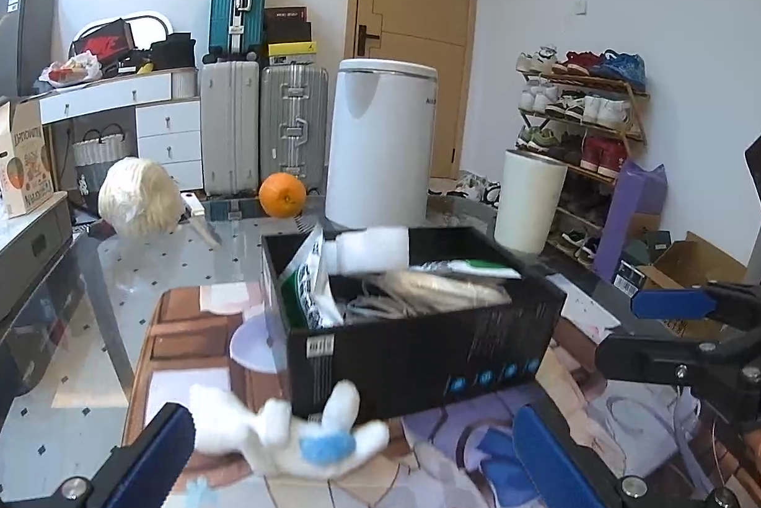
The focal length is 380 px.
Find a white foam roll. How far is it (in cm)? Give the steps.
Location: (376, 248)
Opposite edges: (365, 229), (368, 272)
Apparent size = sqrt((368 - 365)**2 + (272 - 229)**2) = 43 px
Real size ~ 2.3 cm
Depth = focal length * real size / apparent size = 380 * 2.3 / 43 = 20.3 cm
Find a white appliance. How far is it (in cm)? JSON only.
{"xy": [382, 142], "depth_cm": 44.3}
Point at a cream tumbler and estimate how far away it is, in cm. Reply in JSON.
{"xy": [534, 198], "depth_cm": 41.4}
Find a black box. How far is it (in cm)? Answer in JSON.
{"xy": [419, 360], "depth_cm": 20.1}
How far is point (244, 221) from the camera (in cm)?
50.4
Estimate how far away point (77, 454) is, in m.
0.166
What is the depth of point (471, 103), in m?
2.427
